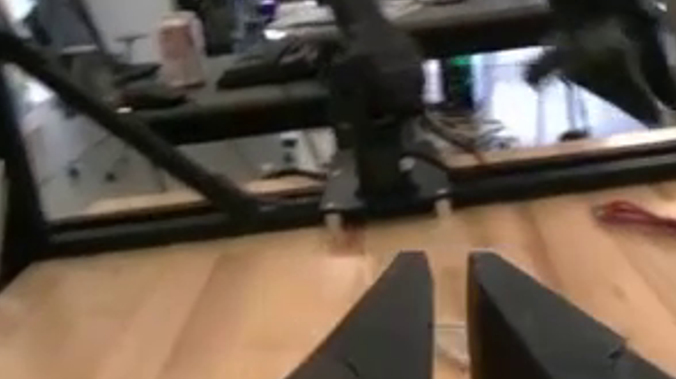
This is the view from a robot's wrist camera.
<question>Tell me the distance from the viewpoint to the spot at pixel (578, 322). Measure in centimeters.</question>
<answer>8.0</answer>
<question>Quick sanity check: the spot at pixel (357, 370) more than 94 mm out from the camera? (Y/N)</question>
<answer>N</answer>
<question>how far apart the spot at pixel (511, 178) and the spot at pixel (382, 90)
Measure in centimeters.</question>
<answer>16.4</answer>
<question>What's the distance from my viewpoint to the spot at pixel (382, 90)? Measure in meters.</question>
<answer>0.691</answer>
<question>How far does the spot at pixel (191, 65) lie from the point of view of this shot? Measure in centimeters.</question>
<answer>124.7</answer>
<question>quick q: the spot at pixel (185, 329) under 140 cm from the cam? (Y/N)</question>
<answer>Y</answer>
